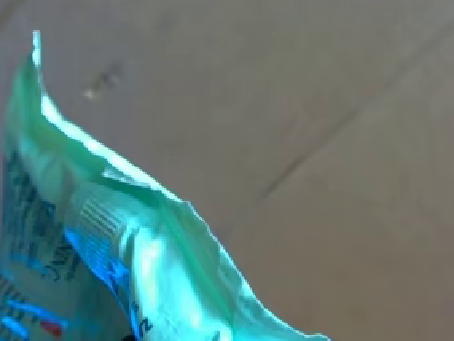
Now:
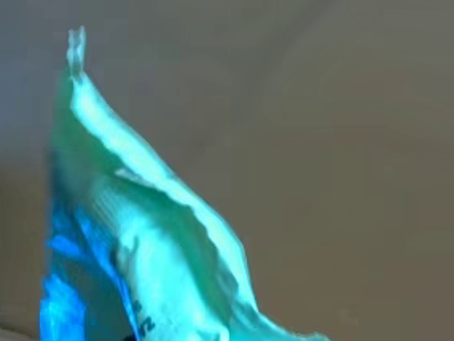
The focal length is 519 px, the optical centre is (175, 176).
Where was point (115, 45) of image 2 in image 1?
[148, 154]
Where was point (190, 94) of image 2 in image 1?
[207, 206]
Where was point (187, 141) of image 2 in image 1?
hidden
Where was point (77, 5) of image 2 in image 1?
[121, 114]
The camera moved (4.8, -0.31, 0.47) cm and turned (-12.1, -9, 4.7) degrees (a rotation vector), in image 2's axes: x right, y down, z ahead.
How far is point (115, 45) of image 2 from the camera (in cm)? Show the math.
In image 1: (148, 154)
Lens distortion: small
Without the rotation = (148, 154) rotated by (12.1, 9, -4.7) degrees = (224, 40)
Shift in x = 224 - 115 = 109 px
Pixels from centre = 224 - 175 = 49 px
Depth = (focal length * move right - pixels from centre * move ahead) / shift = (519 * 4.8 - 49 * 0.47) / 109 = (2491.2 - 23.03) / 109 = 2468.17 / 109 = 22.6 cm
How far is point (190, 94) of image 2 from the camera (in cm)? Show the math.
In image 1: (207, 206)
Lens distortion: small
Without the rotation = (207, 206) rotated by (12.1, 9, -4.7) degrees = (289, 89)
Shift in x = 289 - 190 = 99 px
Pixels from centre = 289 - 175 = 114 px
Depth = (focal length * move right - pixels from centre * move ahead) / shift = (519 * 4.8 - 114 * 0.47) / 99 = (2491.2 - 53.58) / 99 = 2437.62 / 99 = 24.6 cm
